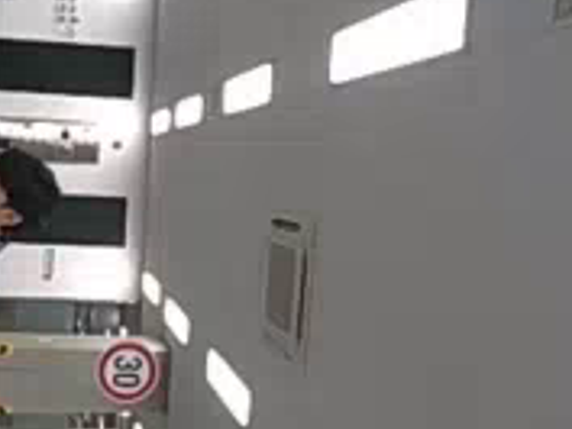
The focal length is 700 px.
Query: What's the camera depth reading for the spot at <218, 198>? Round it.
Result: 6.1 metres
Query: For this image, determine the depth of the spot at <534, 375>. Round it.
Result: 2.4 metres
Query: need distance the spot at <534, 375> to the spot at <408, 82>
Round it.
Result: 1.4 metres
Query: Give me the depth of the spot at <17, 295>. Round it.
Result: 8.0 metres
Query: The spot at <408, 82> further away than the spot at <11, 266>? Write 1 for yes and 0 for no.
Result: 0
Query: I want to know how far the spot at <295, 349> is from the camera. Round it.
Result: 4.4 metres
